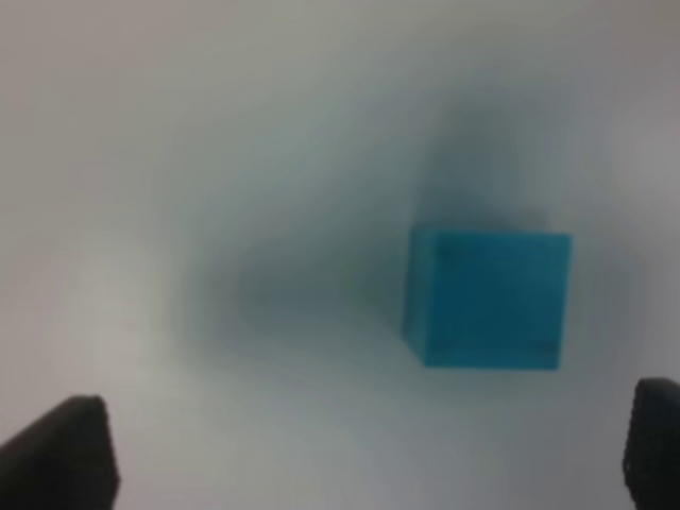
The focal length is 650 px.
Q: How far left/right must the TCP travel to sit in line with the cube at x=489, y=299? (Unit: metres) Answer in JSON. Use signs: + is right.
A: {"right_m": 0.041}
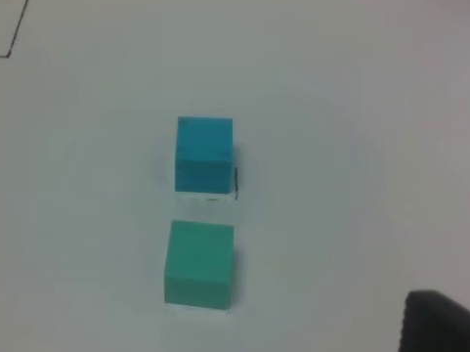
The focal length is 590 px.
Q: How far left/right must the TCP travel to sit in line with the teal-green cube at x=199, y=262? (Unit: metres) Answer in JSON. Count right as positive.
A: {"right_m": 0.026}
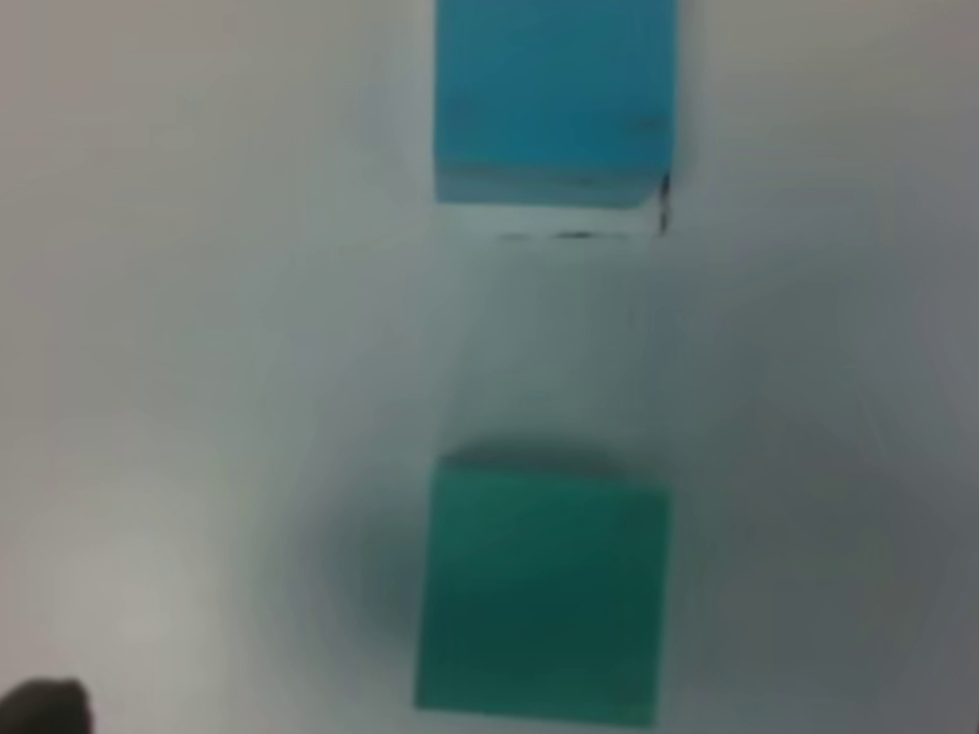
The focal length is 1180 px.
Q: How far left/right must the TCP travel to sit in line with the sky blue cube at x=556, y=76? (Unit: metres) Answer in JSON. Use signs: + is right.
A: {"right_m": 0.012}
